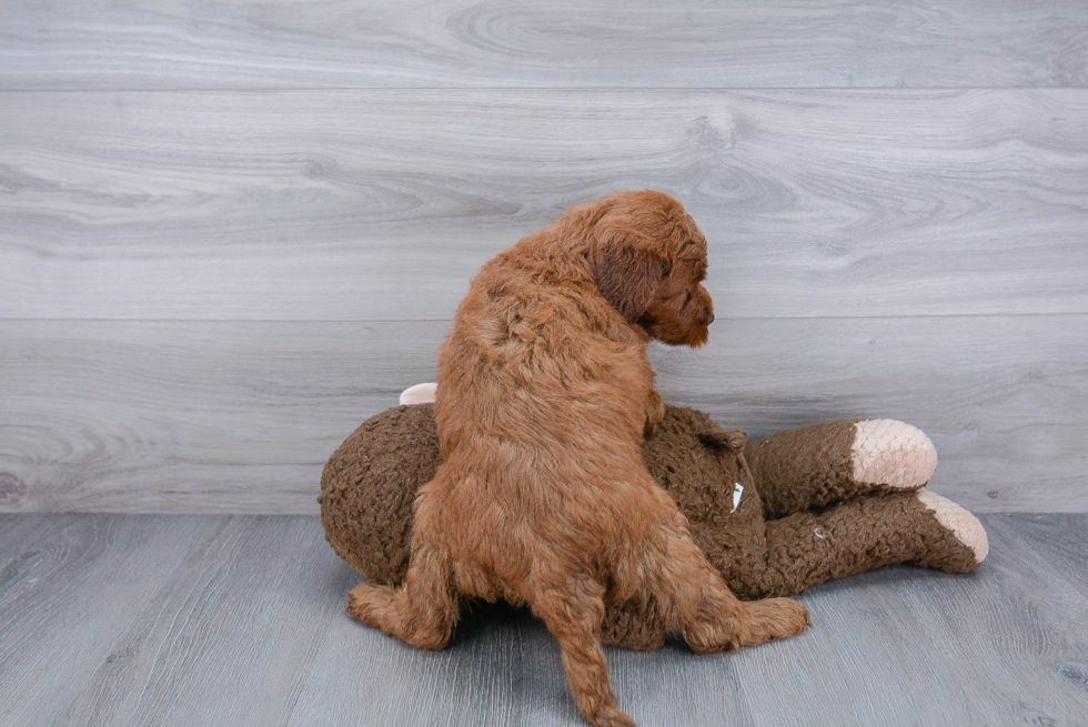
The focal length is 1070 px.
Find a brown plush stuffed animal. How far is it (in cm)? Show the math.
Position in the image: (712, 485)
Edges: (323, 491), (984, 529)
Size in the image = √((984 − 323)² + (529 − 491)²) = 662 px
Actual size ≈ 48.0 cm
Depth = focal length × actual size ÷ size in the image = 1070 × 48.0 ÷ 662 = 77.6 cm
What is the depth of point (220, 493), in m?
0.931
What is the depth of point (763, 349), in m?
0.876
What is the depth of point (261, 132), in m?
0.855
